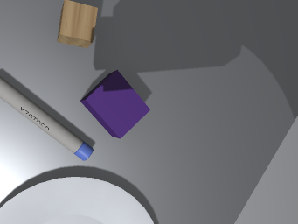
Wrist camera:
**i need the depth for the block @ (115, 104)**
27.2 centimetres.

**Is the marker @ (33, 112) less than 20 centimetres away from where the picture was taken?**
No.

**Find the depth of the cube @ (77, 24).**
26.3 centimetres.

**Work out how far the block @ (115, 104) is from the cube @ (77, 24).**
7.4 centimetres.

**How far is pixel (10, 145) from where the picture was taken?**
26.7 centimetres.

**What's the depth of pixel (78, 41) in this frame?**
27.3 centimetres.

